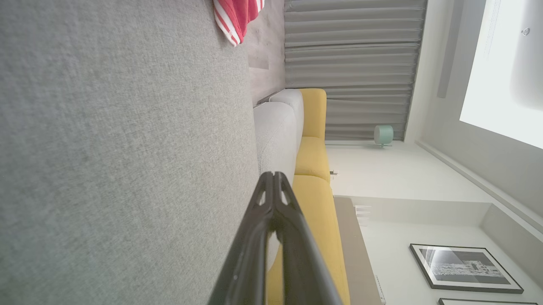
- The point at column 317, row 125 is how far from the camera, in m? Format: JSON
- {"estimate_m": 2.9}
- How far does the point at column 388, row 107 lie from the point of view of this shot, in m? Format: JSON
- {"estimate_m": 3.5}
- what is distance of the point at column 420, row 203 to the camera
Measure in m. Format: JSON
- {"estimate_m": 2.0}
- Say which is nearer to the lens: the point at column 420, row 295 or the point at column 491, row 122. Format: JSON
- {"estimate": "point at column 420, row 295"}
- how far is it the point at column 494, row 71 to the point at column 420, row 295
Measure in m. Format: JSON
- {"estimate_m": 2.5}
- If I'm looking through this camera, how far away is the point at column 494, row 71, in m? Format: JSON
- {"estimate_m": 2.1}
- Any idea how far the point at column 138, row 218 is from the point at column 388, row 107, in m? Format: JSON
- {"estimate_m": 4.1}
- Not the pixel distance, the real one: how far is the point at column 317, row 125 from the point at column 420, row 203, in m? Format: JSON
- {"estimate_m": 1.5}
